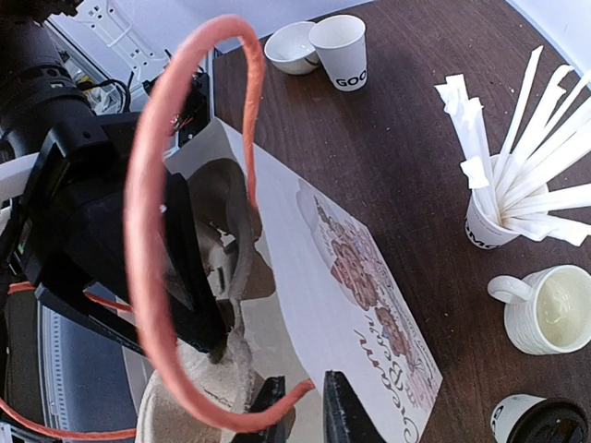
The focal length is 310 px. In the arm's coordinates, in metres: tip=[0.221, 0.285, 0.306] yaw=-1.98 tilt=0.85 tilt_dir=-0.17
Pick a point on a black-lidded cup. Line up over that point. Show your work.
Black-lidded cup: pixel (524, 419)
Spot straight below the gripper: (368, 355)
Gap right in the picture ≈ 0.150 m
Gap up in the picture ≈ -0.077 m
Picture right, in the arm's axes = (cos(yaw), sin(yaw)) = (cos(-1.98), sin(-1.98)) = (-0.398, -0.917)
Picture up, in the arm's axes = (-sin(yaw), cos(yaw)) = (0.917, -0.398)
Move = gap right * picture right + gap up * picture up = 0.150 * (-0.398, -0.917) + (-0.077) * (0.917, -0.398) = (-0.130, -0.107) m
New position = tip + move = (0.221, 0.285) + (-0.130, -0.107) = (0.091, 0.178) m
Distance to move = sqrt((-0.130)^2 + (-0.107)^2) = 0.168 m
Lined up to begin with (within 0.02 m)? 0.168 >= 0.02, so no
